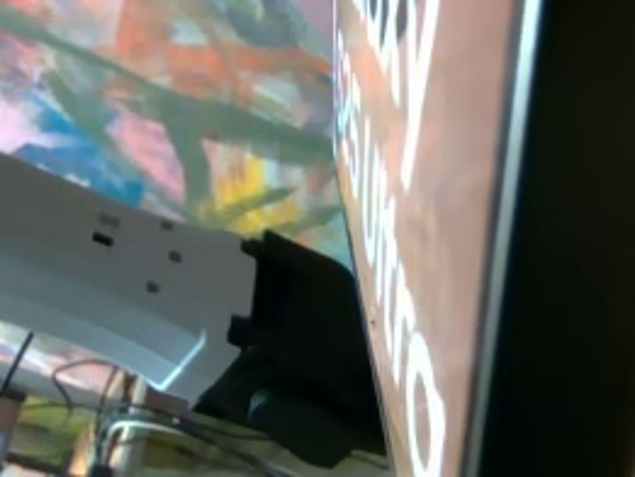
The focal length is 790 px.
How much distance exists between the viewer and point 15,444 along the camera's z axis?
6.574 ft

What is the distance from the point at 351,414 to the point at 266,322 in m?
0.062

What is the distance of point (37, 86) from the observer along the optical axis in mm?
1168

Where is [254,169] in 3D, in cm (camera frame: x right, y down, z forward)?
(-9.2, -10.7, 125.3)

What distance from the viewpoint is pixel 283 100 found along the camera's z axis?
1117mm

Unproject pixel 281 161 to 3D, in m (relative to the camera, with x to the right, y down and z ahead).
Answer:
(-0.050, -0.116, 1.230)

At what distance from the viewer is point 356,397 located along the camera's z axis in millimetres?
370

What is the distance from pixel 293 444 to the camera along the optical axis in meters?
0.376

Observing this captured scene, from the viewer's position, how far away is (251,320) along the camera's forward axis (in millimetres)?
351

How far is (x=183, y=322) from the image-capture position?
332 millimetres

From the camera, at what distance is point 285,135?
1.175 metres

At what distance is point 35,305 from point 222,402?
8.7cm

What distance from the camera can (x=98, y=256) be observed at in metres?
0.327

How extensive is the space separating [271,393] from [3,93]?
0.968 meters

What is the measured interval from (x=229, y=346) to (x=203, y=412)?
4.0 centimetres

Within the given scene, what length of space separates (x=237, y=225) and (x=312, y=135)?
28.5 centimetres

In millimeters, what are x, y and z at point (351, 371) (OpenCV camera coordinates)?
(17, 62, 369)

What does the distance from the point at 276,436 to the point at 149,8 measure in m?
0.768
